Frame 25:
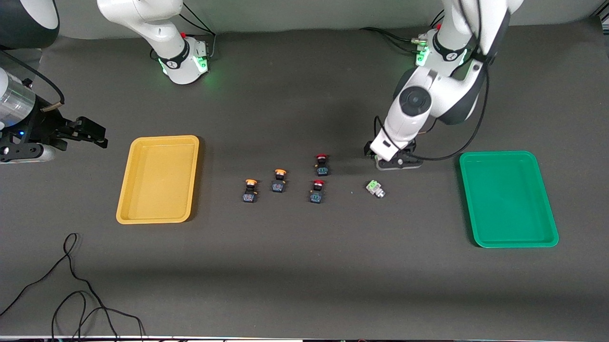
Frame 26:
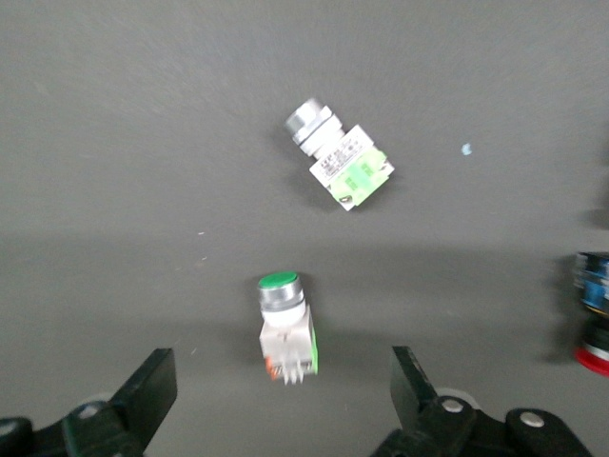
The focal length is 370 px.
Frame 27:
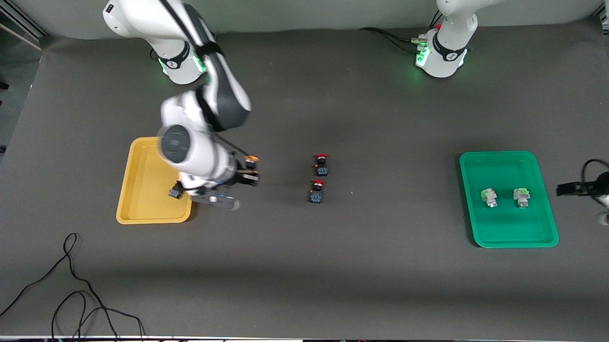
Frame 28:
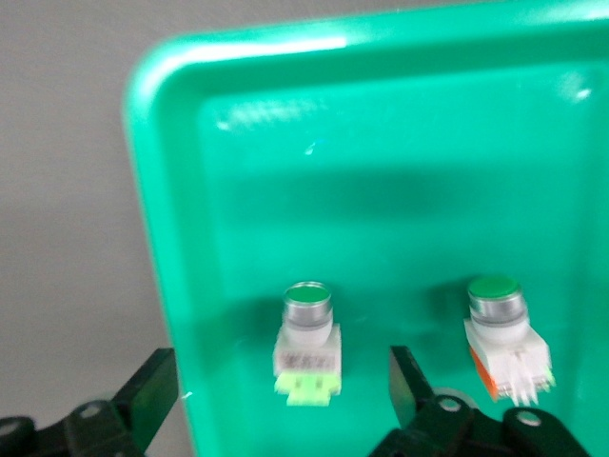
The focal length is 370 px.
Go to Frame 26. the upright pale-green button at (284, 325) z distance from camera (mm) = 225
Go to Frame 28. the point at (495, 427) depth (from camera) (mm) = 102
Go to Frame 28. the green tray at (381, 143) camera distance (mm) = 195
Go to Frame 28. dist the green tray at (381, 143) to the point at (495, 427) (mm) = 139
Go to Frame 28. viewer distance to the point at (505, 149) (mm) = 193
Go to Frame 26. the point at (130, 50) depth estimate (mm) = 221
